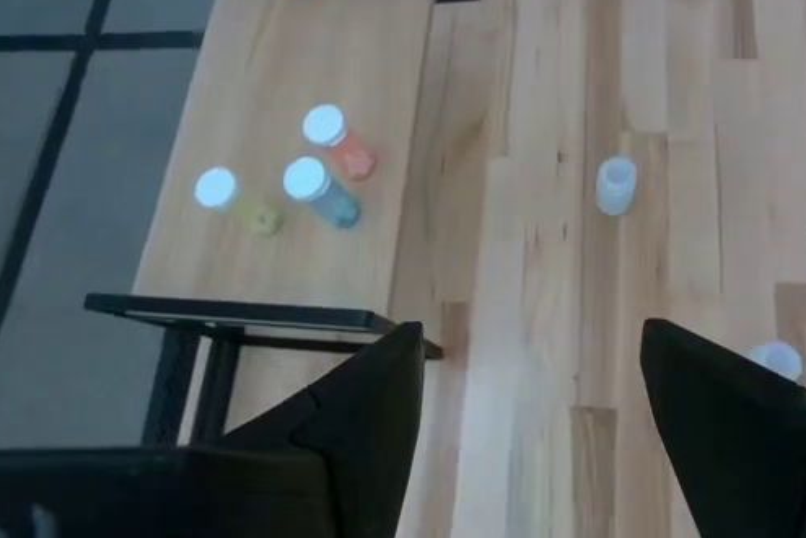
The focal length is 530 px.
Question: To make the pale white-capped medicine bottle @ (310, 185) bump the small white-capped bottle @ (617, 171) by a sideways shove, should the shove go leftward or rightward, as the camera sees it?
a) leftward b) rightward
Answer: b)

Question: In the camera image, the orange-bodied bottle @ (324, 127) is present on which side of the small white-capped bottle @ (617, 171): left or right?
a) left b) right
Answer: a)

